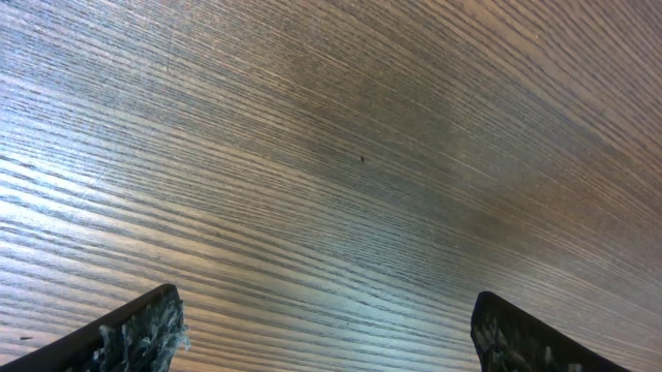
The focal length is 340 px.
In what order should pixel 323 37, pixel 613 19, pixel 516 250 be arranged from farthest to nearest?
pixel 516 250 > pixel 613 19 > pixel 323 37

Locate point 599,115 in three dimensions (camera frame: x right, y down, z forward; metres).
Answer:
(0.144, -0.039, 0.179)

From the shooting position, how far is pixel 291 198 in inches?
6.17

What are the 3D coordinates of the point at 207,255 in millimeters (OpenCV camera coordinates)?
(-59, 33, 159)

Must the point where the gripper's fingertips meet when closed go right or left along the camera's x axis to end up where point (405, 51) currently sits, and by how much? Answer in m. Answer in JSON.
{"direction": "right", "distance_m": 0.032}

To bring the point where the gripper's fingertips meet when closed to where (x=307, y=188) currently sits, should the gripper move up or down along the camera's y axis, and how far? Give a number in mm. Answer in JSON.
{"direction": "up", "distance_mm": 33}

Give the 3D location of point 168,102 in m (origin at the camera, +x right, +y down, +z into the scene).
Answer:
(-0.062, -0.032, 0.127)

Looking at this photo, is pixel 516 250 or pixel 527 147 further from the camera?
pixel 516 250

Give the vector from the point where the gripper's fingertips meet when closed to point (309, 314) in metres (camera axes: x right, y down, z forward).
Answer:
(-0.012, 0.039, 0.096)

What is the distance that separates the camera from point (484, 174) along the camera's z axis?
17.7 cm

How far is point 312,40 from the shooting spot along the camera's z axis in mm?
129

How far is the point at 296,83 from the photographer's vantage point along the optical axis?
135mm

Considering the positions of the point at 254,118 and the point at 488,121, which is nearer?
the point at 254,118

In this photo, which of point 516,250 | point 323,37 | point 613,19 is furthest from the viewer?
point 516,250

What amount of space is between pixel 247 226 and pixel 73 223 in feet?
0.23

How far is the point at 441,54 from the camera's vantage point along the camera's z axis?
143 millimetres

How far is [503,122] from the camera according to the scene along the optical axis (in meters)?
0.17

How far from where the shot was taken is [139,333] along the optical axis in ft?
0.24

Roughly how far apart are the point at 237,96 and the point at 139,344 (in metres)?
0.09

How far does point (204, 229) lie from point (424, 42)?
0.13 meters

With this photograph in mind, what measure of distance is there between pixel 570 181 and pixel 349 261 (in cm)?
13.8

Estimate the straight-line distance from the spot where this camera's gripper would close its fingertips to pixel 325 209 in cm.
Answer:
7.2

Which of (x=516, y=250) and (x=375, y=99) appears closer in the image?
(x=375, y=99)

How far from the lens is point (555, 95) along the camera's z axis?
166 mm

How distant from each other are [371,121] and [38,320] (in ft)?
0.58

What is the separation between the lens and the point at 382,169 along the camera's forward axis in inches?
6.35

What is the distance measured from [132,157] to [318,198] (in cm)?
7.9
